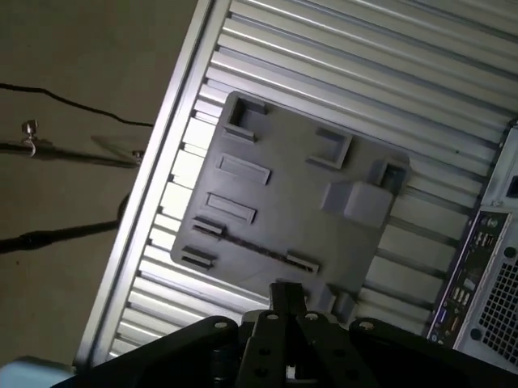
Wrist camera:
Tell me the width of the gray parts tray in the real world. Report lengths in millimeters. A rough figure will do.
214 millimeters
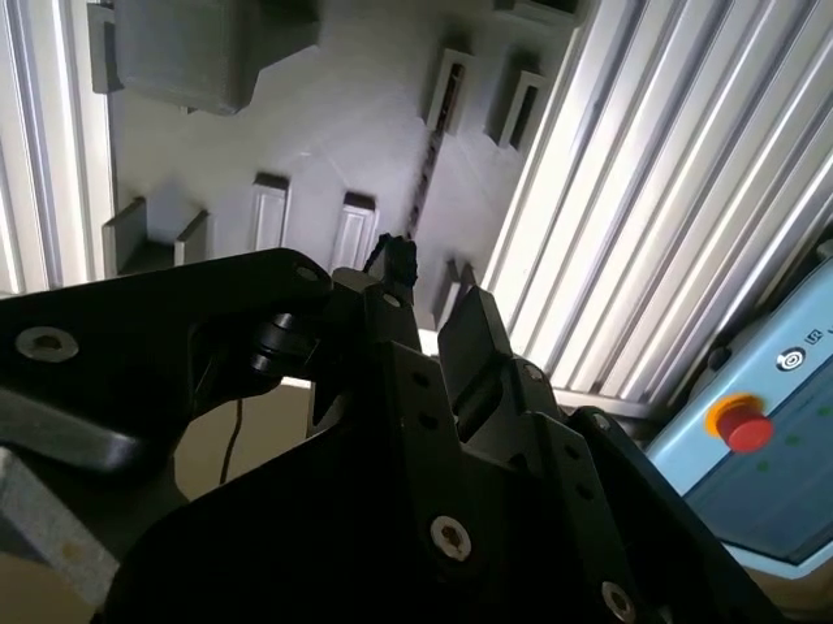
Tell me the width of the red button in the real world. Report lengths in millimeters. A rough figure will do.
26 millimeters
